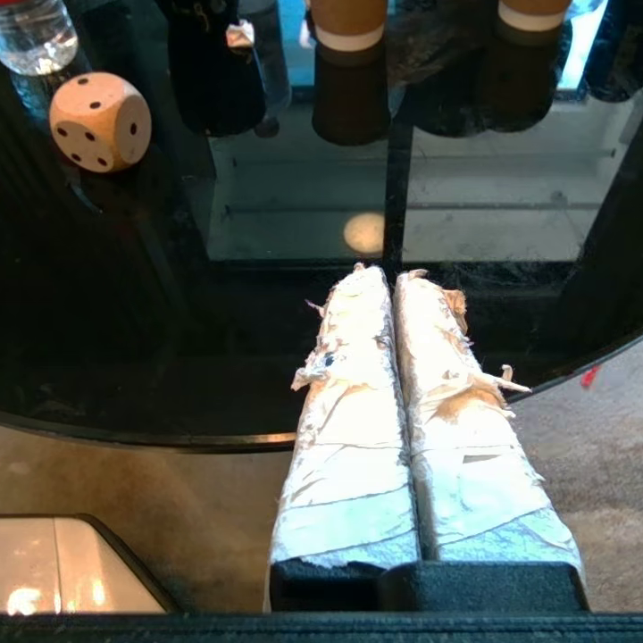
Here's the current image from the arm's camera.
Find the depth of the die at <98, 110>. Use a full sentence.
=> From where the picture was taken, the die at <98, 110> is about 36.7 cm away.
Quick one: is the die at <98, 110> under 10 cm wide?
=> yes
